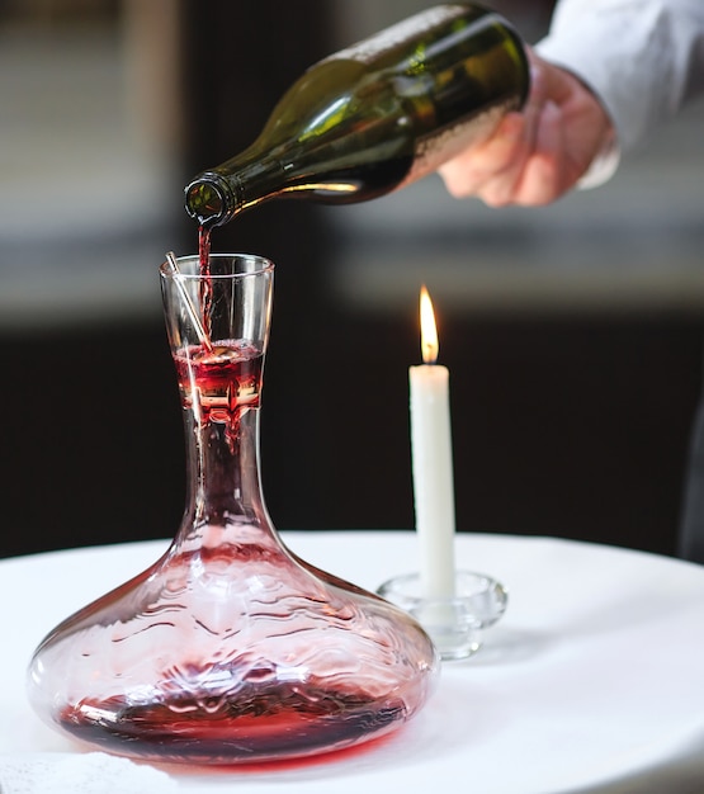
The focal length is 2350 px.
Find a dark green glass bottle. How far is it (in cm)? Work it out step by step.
Location: (376, 116)
Endpoints: (188, 212), (520, 42)
Size in the image = sqrt((520 - 188)^2 + (212 - 42)^2) = 373 px
True size ≈ 23.4 cm
Depth = focal length * true size / size in the image = 2350 * 23.4 / 373 = 147.4 cm
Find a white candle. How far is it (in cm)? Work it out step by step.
Location: (431, 462)
Endpoints: (424, 287), (439, 596)
Size in the image = sqrt((439 - 424)^2 + (596 - 287)^2) = 309 px
True size ≈ 17.7 cm
Depth = focal length * true size / size in the image = 2350 * 17.7 / 309 = 134.6 cm
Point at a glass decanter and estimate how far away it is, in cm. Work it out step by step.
Location: (230, 586)
Endpoints: (215, 255), (237, 761)
Size in the image = sqrt((237 - 215)^2 + (761 - 255)^2) = 506 px
True size ≈ 26.0 cm
Depth = focal length * true size / size in the image = 2350 * 26.0 / 506 = 120.8 cm
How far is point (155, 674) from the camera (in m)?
1.193
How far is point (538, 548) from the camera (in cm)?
149.2
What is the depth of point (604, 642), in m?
1.319
